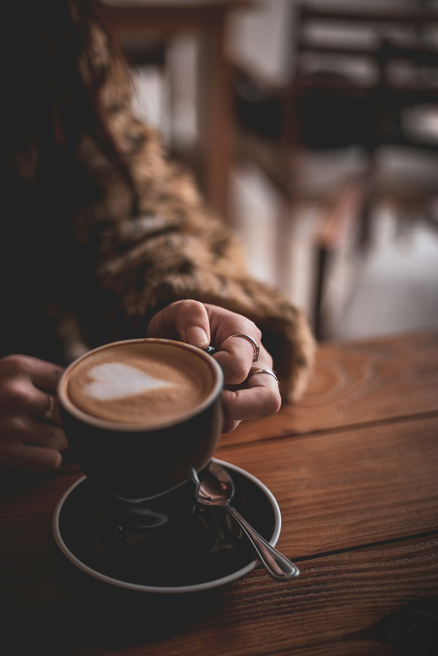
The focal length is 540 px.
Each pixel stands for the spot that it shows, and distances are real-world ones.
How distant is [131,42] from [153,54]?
0.72ft

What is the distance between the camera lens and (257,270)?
254 cm

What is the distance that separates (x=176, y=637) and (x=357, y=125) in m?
1.99

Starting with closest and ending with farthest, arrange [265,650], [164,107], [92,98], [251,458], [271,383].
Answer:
[265,650] → [271,383] → [251,458] → [92,98] → [164,107]

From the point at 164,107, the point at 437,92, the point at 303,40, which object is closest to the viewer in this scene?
the point at 437,92

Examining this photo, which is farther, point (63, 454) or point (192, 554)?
point (63, 454)

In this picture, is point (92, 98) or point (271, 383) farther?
point (92, 98)

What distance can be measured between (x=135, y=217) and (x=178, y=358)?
0.44 m

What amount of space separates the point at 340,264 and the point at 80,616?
89.6 inches

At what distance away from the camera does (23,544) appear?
43 centimetres

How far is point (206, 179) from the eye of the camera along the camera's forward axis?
246cm

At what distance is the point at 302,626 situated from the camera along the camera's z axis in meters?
0.36

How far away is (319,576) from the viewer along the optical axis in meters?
0.40

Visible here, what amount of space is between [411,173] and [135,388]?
6.31ft

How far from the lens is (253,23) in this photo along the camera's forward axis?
13.8 feet

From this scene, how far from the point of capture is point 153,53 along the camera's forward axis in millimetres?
2449

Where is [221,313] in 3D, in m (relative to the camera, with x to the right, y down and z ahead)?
(0.00, -0.01, 0.50)

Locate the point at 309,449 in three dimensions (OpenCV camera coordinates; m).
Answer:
(0.09, 0.12, 0.54)

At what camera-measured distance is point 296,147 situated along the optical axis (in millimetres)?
1895

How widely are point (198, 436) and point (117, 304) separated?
0.34 metres

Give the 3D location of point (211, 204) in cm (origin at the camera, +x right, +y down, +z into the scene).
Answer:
(-3, -57, 246)

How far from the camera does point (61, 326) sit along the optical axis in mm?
799
